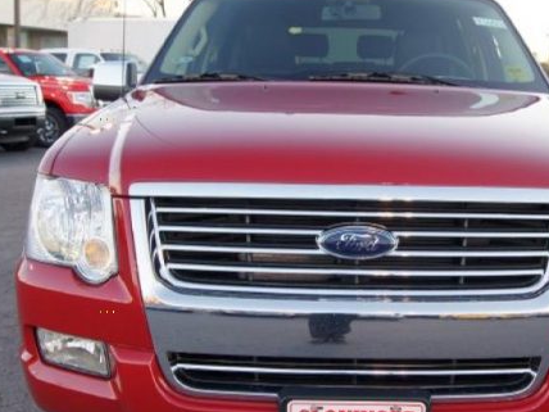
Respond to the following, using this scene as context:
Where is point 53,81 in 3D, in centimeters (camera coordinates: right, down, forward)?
(-406, -229, 1590)

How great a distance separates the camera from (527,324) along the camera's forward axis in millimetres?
2130

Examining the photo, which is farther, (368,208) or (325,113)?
(325,113)

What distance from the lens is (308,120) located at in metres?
2.60

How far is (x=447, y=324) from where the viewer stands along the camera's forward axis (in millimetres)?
2119

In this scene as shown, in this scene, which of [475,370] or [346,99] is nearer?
[475,370]

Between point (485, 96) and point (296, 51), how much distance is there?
0.93 metres

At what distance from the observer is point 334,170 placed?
222 cm

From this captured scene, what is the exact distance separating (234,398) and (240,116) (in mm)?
938

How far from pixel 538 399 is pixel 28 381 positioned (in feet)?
4.81

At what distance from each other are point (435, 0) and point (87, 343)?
262 centimetres

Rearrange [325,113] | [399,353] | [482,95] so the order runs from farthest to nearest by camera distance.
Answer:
[482,95]
[325,113]
[399,353]

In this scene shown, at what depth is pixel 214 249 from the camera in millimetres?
2227

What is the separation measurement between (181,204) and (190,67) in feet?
5.54

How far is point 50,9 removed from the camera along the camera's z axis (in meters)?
41.4

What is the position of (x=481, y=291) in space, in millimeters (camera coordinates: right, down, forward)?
(555, 230, 2168)

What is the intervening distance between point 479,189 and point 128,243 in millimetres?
953

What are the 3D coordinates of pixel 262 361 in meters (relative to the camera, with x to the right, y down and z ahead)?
(-0.03, 0.42, 2.21)

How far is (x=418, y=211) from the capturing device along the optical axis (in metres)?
2.19

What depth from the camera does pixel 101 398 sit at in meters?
2.30

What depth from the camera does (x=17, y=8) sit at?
84.8 feet

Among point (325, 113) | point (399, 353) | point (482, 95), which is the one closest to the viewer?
point (399, 353)

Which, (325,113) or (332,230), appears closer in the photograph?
(332,230)
